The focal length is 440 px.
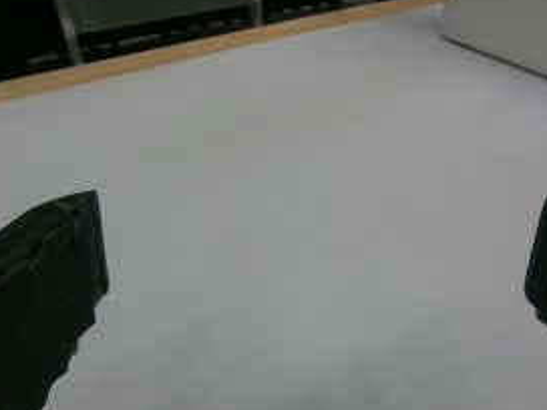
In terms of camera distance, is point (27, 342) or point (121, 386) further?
point (121, 386)

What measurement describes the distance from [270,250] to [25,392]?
0.17 m

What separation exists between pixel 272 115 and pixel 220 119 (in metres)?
0.04

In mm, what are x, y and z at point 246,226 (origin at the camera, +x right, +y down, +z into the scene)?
(-15, 12, 243)

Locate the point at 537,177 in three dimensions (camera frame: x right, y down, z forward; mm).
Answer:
(170, -18, 279)

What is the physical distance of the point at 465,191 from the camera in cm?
26.7

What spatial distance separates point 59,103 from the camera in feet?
1.15

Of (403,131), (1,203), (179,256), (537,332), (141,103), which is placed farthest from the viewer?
(141,103)

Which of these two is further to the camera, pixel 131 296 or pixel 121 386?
pixel 131 296

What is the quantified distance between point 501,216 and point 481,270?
49 mm

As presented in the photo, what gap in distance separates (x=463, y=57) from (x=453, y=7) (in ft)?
0.18

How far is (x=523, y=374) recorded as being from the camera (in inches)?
6.99

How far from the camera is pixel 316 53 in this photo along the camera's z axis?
43.6cm

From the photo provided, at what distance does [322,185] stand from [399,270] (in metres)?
0.08

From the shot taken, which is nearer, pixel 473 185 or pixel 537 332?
pixel 537 332

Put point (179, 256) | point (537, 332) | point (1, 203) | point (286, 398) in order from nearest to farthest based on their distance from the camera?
1. point (286, 398)
2. point (537, 332)
3. point (179, 256)
4. point (1, 203)

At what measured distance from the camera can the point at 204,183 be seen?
0.27m

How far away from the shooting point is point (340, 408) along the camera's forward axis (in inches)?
6.58

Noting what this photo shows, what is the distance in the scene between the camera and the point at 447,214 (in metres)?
0.25

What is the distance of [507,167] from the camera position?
287mm

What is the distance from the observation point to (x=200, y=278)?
0.704 feet

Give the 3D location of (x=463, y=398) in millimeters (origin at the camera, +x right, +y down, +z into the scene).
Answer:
(74, 75, 170)

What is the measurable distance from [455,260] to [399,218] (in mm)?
39
